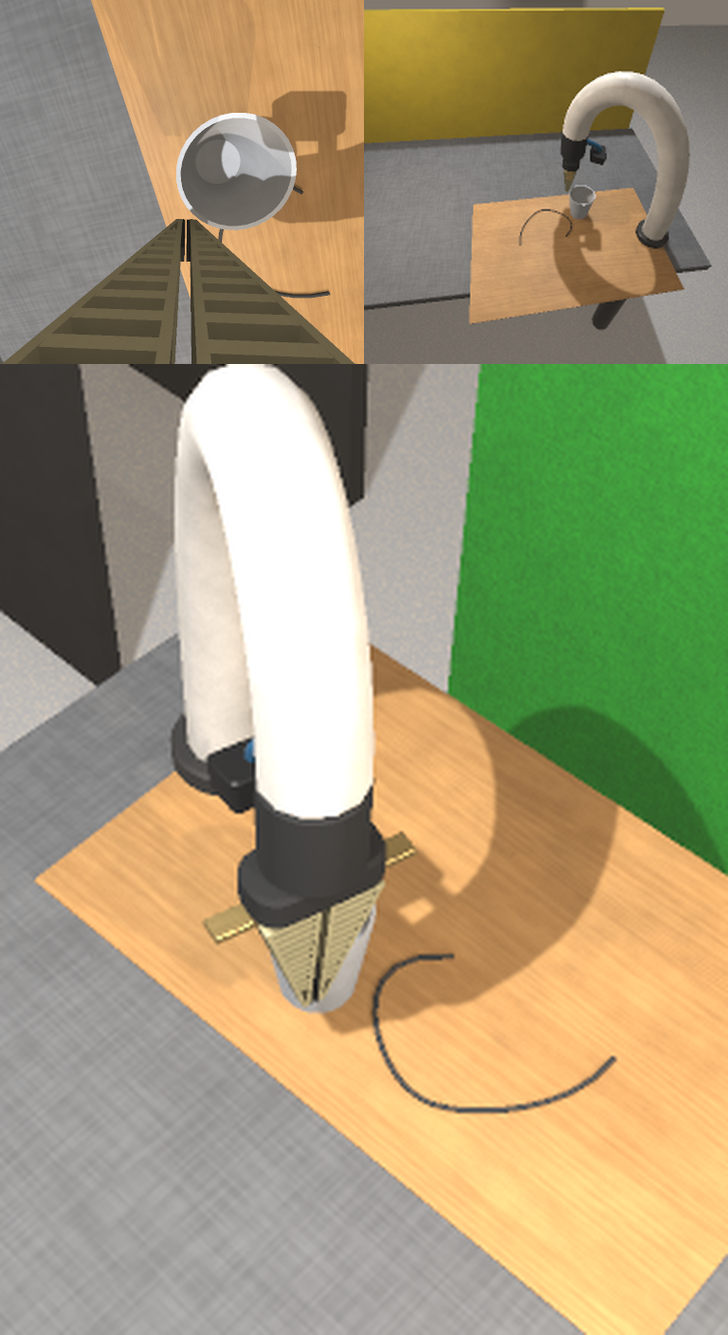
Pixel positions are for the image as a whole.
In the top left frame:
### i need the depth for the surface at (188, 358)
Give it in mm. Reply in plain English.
Depth: 262 millimeters.

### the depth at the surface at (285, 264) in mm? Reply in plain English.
The depth is 225 millimeters.

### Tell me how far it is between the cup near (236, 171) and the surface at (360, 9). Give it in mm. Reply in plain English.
approx 181 millimeters

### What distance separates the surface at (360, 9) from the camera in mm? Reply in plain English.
Around 171 millimeters.

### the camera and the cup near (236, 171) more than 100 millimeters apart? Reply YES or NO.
YES

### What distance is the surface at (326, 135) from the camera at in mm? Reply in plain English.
I'd say 194 millimeters.

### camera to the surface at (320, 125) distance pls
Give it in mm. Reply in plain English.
It's roughly 192 millimeters from the lens.

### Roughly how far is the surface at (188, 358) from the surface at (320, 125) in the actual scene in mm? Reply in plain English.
I'd say 336 millimeters.

